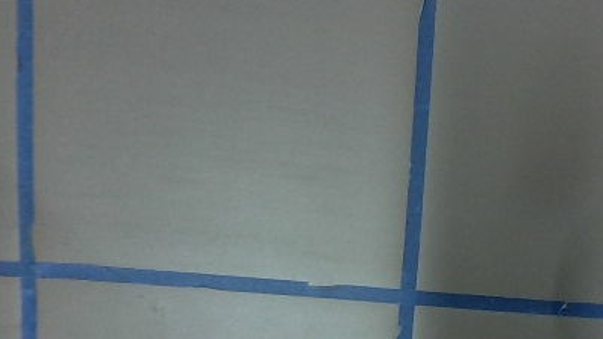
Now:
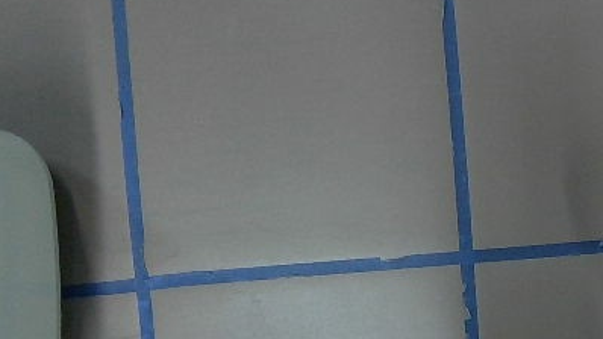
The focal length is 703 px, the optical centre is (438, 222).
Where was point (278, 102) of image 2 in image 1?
[210, 83]
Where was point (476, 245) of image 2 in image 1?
[420, 286]
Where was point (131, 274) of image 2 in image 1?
[15, 256]
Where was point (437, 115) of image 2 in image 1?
[398, 130]
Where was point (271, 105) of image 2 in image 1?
[202, 85]
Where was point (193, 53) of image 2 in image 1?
[113, 7]
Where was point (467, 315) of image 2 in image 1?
out of view
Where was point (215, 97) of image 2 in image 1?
[135, 65]
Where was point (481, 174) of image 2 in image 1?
[438, 206]
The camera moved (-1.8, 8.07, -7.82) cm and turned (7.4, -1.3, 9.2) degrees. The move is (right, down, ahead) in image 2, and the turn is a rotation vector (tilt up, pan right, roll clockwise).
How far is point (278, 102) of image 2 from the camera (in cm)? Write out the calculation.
In image 1: (210, 83)
Lens distortion: small
Without the rotation = (210, 83) rotated by (-7.4, 1.3, -9.2) degrees = (219, 212)
Disparity in y = 212 - 102 = 110 px
Pixels from centre = 212 - 222 = -10 px
Depth = (focal length × move down - pixels from centre × move ahead) / disparity = (703 × 8.07 - (-10) × (-7.82)) / 110 = (5673.21 - 78.2) / 110 = 5595.01 / 110 = 50.9 cm
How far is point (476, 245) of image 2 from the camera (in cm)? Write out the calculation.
In image 1: (420, 286)
Lens distortion: small
Without the rotation = (420, 286) rotated by (-7.4, 1.3, -9.2) degrees = (454, 380)
Disparity in y = 380 - 245 = 135 px
Pixels from centre = 380 - 222 = 158 px
Depth = (focal length × move down - pixels from centre × move ahead) / disparity = (703 × 8.07 - 158 × (-7.82)) / 135 = (5673.21 - (-1235.56)) / 135 = 6908.77 / 135 = 51.2 cm
